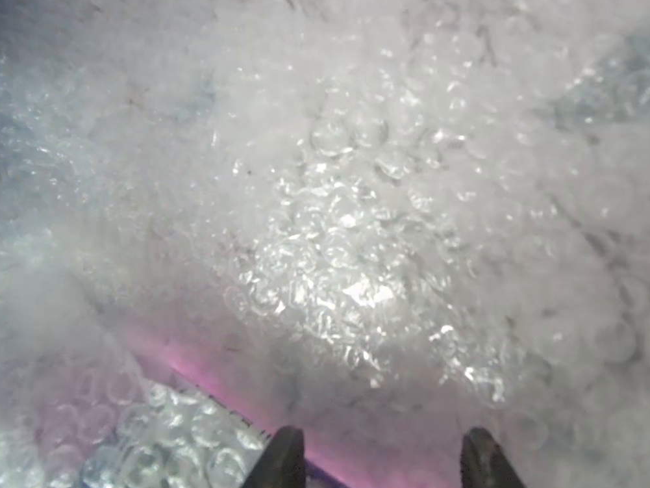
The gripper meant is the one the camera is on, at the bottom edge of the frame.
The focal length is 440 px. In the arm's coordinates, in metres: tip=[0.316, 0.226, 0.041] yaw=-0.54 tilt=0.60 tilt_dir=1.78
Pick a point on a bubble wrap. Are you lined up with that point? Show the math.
Bubble wrap: at (467, 128)
Spot straight below the gripper: (428, 403)
Gap right in the picture ≈ 0.011 m
Gap up in the picture ≈ 0.069 m
Picture right, in the arm's axes = (cos(yaw), sin(yaw)) = (cos(-0.54), sin(-0.54)) = (0.858, -0.514)
Picture up, in the arm's axes = (-sin(yaw), cos(yaw)) = (0.514, 0.858)
Move = gap right · picture right + gap up · picture up = 0.011 · (0.858, -0.514) + 0.069 · (0.514, 0.858) = (0.045, 0.054) m
New position = tip + move = (0.316, 0.226) + (0.045, 0.054) = (0.361, 0.280) m
Distance to move = √(0.045² + 0.054²) = 0.070 m
Lined up (within 0.02 m)? 0.070 ≥ 0.02, so no
